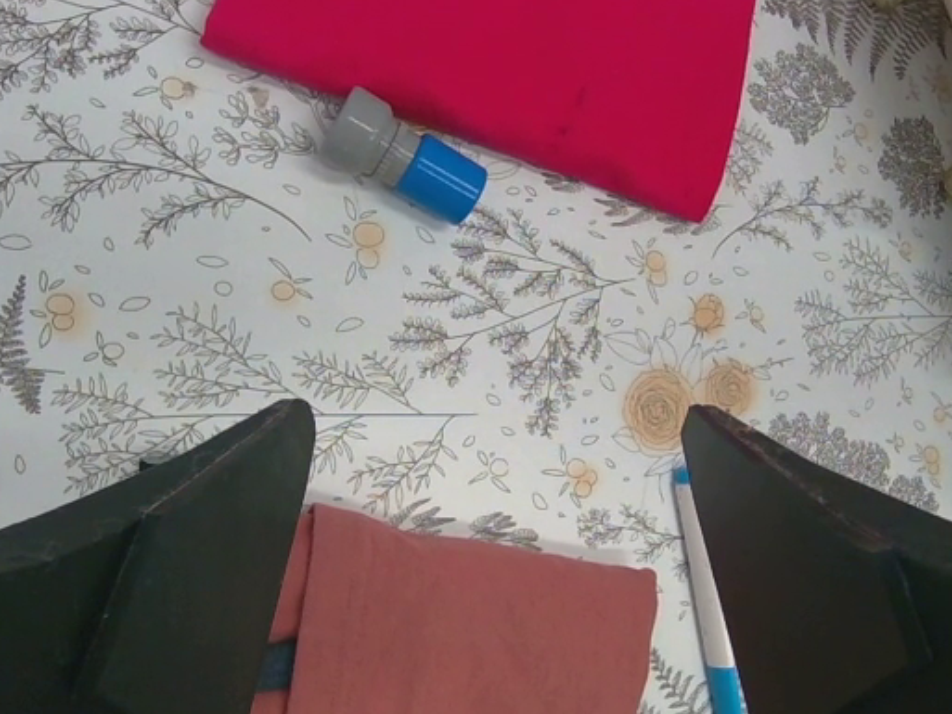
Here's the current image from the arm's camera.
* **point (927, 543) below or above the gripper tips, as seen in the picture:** Below.
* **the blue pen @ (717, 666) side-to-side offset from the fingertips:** Right 101 mm.
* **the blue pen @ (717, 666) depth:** 336 mm.
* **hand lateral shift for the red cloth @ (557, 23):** Right 25 mm.
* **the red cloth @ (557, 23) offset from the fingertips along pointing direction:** 236 mm.
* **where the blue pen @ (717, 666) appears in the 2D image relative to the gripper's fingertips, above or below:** Below.
